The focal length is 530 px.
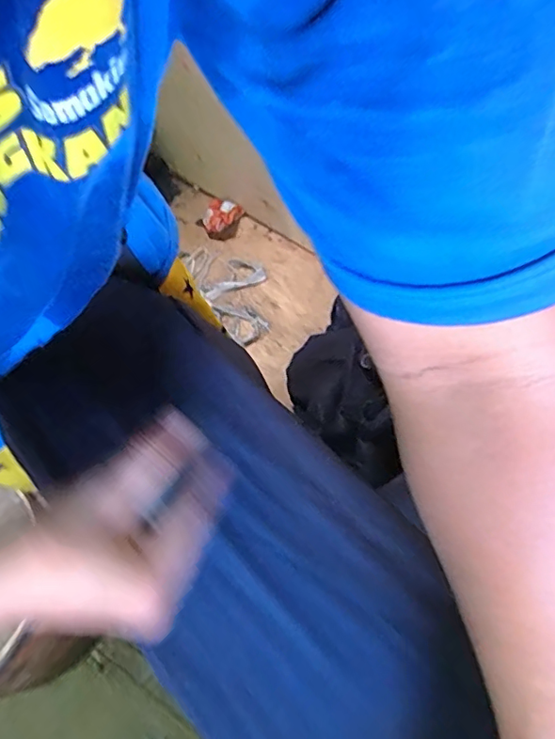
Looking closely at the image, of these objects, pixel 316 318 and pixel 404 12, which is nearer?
pixel 404 12

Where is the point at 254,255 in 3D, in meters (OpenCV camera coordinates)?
(-0.071, -0.354, 1.643)

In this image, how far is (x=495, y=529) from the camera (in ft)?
0.631

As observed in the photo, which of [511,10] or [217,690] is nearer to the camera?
[511,10]

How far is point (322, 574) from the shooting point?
37.8 cm

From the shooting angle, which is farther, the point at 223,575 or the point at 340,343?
the point at 340,343

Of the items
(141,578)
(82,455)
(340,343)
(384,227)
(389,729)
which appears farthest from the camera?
(340,343)

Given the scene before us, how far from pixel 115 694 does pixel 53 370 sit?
0.979 meters

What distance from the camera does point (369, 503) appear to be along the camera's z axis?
0.403 meters

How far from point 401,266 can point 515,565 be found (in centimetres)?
11.8

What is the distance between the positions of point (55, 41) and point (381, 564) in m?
0.357

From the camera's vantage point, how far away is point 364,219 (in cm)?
15.4

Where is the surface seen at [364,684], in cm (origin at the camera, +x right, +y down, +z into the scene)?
(5.7, 20.7, 34.9)

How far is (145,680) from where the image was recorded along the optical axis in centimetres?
110.4

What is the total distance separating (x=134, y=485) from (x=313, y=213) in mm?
198

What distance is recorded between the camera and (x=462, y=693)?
34.2cm

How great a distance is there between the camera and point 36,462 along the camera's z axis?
397 mm

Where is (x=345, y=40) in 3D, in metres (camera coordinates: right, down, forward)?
(0.016, -0.078, 0.126)

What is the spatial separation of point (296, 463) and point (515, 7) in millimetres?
334

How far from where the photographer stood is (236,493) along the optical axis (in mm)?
398

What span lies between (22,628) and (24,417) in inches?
18.71

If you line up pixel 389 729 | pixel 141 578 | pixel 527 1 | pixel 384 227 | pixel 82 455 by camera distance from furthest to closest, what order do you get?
pixel 82 455 > pixel 389 729 > pixel 141 578 > pixel 384 227 > pixel 527 1

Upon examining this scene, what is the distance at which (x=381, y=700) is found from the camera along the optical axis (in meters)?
0.345
